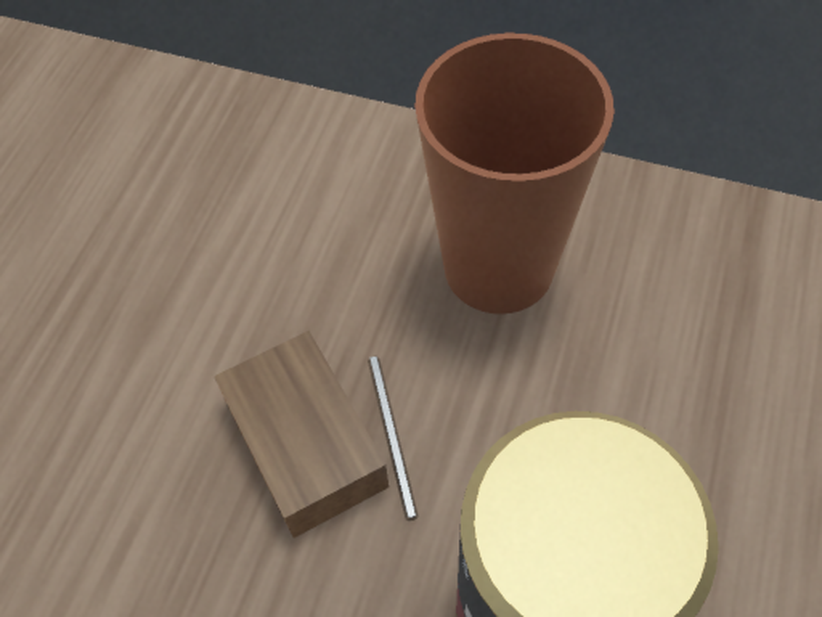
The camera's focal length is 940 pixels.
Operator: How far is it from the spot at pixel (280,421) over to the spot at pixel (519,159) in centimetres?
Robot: 16 cm
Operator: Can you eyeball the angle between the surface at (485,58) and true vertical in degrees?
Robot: 6°
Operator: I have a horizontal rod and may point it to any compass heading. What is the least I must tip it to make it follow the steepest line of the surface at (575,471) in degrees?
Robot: 0°
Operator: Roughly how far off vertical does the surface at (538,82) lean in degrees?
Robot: 6°
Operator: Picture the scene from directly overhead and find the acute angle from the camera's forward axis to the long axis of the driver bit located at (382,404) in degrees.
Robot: 10°
